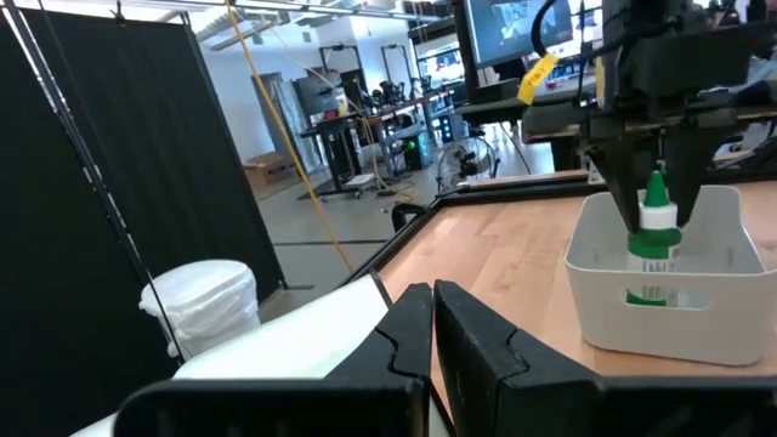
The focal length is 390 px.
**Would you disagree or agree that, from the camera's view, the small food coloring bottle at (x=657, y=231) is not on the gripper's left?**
agree

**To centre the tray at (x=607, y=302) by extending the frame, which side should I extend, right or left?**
right

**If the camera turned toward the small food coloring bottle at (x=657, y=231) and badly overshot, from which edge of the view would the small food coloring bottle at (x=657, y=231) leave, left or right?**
left

